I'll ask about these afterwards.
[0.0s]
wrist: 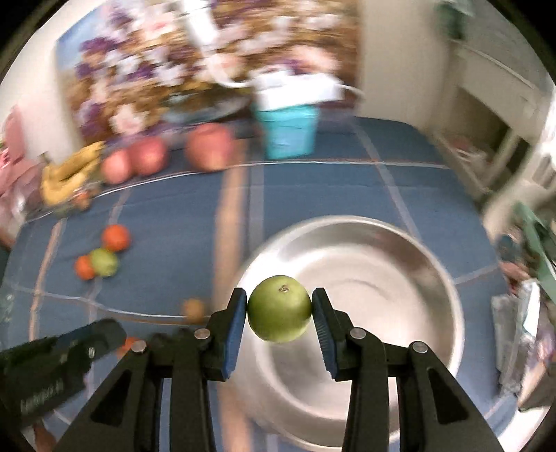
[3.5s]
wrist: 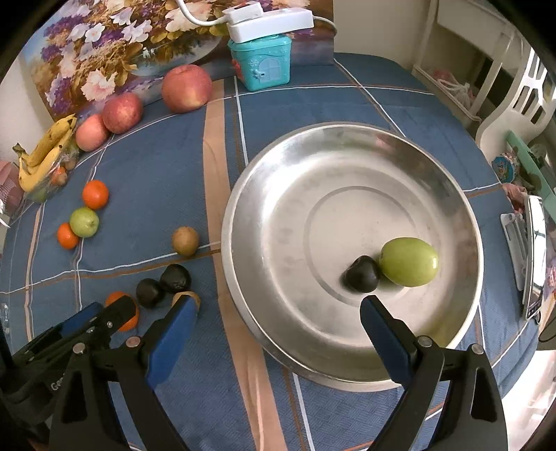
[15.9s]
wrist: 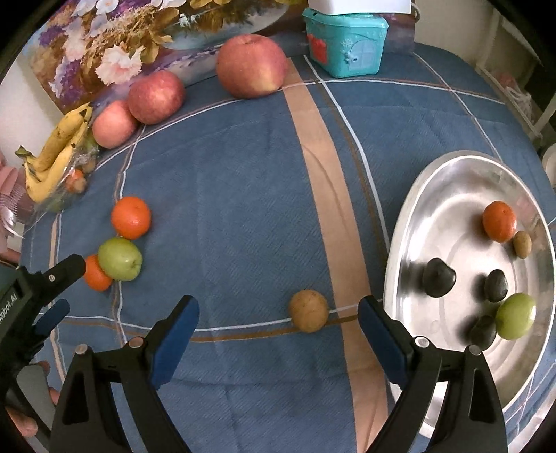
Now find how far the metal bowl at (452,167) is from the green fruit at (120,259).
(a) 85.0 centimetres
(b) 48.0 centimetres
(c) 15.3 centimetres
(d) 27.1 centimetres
d
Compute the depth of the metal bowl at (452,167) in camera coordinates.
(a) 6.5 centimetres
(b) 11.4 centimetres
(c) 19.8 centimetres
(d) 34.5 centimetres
b
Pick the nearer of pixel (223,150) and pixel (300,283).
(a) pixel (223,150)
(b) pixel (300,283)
b
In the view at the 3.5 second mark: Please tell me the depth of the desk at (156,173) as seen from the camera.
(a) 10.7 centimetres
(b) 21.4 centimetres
b
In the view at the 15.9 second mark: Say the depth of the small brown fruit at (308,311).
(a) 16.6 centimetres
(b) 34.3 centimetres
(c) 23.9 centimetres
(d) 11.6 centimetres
d
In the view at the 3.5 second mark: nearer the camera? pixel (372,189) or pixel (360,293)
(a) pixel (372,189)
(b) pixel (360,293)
b
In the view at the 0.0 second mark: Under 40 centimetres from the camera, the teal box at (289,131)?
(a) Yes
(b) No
a
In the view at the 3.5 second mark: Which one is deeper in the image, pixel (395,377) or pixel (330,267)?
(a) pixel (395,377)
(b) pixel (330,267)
b
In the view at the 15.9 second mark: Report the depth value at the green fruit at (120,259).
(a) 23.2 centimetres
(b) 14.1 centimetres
b
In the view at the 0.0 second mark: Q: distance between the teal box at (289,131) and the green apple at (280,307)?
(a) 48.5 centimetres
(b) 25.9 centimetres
b
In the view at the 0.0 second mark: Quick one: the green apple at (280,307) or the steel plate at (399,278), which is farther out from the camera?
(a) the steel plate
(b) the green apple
a
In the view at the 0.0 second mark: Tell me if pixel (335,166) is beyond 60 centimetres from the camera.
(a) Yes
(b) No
b
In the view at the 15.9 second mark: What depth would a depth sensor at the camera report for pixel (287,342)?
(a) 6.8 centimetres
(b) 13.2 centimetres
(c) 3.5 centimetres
b
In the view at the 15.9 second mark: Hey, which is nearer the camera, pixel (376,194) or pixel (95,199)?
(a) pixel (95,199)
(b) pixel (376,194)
b
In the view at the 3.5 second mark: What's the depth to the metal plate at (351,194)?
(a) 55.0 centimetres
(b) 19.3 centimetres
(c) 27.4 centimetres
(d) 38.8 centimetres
b
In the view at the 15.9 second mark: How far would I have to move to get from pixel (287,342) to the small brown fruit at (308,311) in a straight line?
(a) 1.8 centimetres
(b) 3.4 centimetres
b
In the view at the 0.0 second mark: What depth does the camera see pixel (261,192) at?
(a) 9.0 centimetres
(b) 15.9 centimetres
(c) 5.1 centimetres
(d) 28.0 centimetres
d
